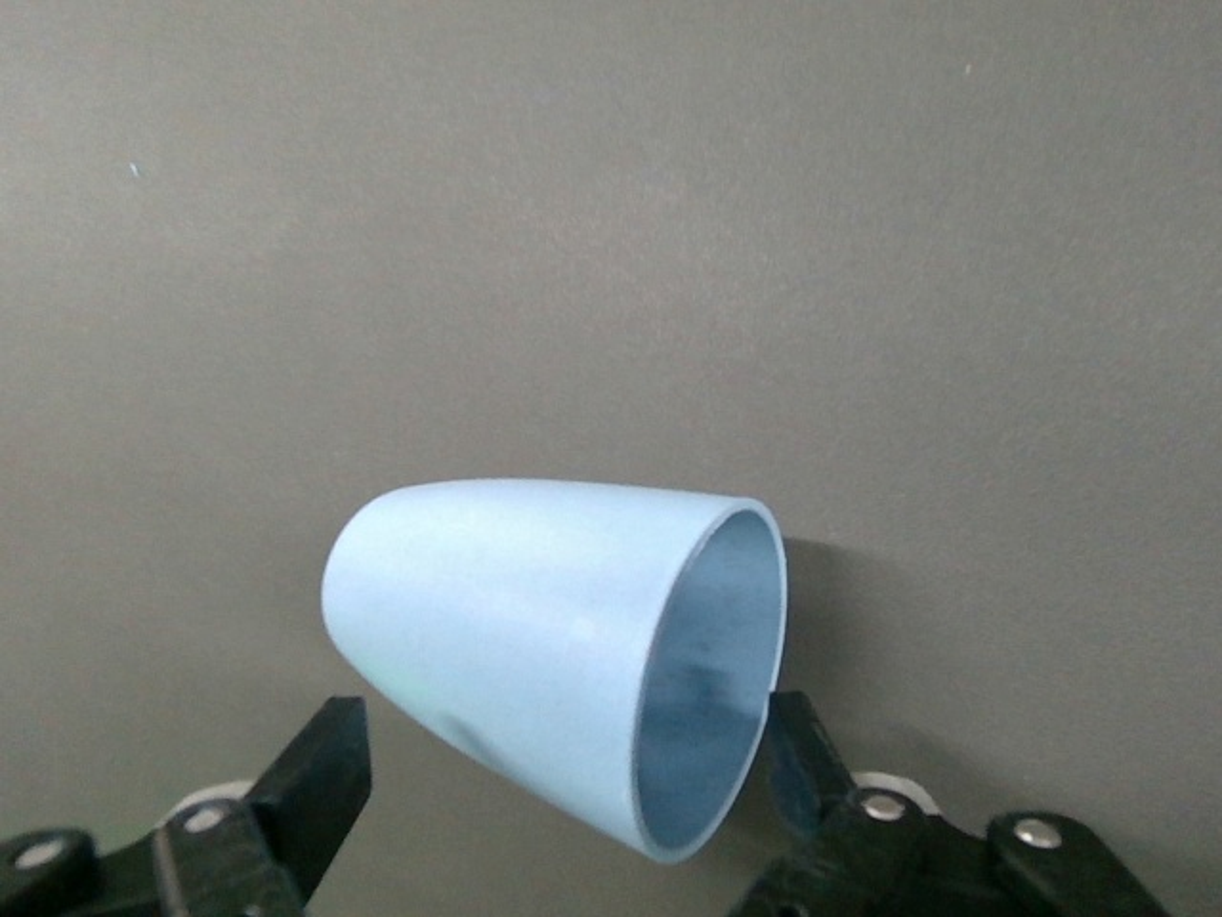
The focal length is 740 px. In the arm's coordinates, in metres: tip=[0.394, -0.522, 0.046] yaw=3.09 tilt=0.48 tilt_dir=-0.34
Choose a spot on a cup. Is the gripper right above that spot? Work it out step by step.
Cup: at (518, 631)
Spot straight below the gripper: (570, 746)
Error right in the image ≈ 0.000 m
Error up in the image ≈ 0.029 m
Image right, in the arm's axes = (cos(yaw), sin(yaw)) = (cos(3.09), sin(3.09)) = (-0.999, 0.052)
Image up, in the arm's axes = (-sin(yaw), cos(yaw)) = (-0.052, -0.999)
Move = error right * image right + error up * image up = 0.000 * (-0.999, 0.052) + 0.029 * (-0.052, -0.999) = (-0.002, -0.029) m
Target = tip + move = (0.394, -0.522) + (-0.002, -0.029) = (0.392, -0.551) m
Distance to move = sqrt((-0.002)^2 + (-0.029)^2) = 0.029 m
Lined up (within 0.02 m)? 0.029 >= 0.02, so no
